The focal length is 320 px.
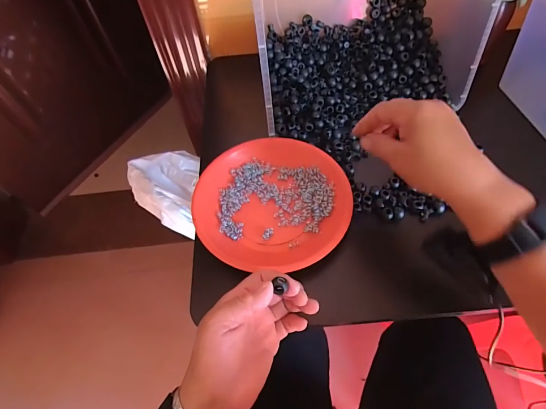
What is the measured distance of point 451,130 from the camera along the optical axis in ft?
0.906

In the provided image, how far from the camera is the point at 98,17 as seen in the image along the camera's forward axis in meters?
1.197

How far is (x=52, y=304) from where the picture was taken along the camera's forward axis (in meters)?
1.173

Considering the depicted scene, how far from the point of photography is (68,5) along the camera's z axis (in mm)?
1097

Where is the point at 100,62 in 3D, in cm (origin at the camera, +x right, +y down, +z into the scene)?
(-68.1, -56.1, 128.2)

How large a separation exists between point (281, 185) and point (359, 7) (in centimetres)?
30.4

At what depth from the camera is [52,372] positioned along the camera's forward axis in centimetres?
111.4

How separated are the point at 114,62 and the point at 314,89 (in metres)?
1.168

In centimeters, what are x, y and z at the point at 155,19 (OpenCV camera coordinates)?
(-19.3, -30.4, 53.4)

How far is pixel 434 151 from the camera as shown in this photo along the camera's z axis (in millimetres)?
275

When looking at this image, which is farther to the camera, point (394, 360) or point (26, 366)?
point (26, 366)

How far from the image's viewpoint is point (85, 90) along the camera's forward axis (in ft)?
4.216

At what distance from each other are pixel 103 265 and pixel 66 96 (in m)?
0.661

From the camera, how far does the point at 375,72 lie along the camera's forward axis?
0.496 m

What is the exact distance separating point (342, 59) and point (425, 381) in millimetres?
517

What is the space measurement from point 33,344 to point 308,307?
1.235 m

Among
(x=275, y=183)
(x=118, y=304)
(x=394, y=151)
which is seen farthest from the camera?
(x=118, y=304)

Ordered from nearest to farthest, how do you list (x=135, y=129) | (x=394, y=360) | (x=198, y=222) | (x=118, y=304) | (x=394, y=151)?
(x=394, y=151) → (x=198, y=222) → (x=394, y=360) → (x=118, y=304) → (x=135, y=129)

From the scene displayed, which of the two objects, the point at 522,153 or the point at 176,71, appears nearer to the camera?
the point at 522,153

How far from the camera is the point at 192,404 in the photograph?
25.5cm

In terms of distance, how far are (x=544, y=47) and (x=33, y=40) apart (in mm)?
1351

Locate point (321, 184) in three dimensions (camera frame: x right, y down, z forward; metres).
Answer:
(0.064, -0.026, 0.427)
